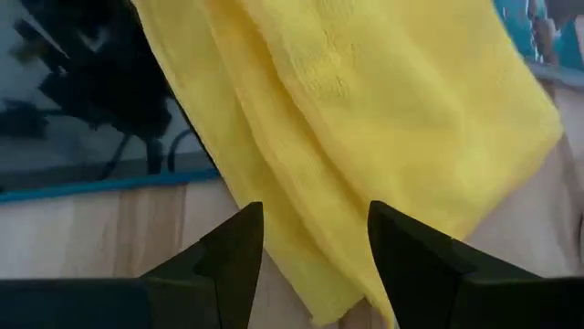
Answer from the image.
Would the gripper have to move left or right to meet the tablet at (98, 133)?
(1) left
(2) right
(1) left

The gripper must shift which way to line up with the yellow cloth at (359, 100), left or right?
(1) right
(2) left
(1) right

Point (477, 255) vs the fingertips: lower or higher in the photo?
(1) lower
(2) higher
(1) lower

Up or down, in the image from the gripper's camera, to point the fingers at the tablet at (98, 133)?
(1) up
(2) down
(1) up

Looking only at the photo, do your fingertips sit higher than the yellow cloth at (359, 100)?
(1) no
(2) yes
(1) no

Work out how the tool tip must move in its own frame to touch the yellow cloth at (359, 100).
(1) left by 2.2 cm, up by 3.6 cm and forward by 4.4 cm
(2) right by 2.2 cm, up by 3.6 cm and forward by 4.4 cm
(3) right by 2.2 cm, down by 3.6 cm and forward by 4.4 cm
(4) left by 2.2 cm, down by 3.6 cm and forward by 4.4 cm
(2) right by 2.2 cm, up by 3.6 cm and forward by 4.4 cm

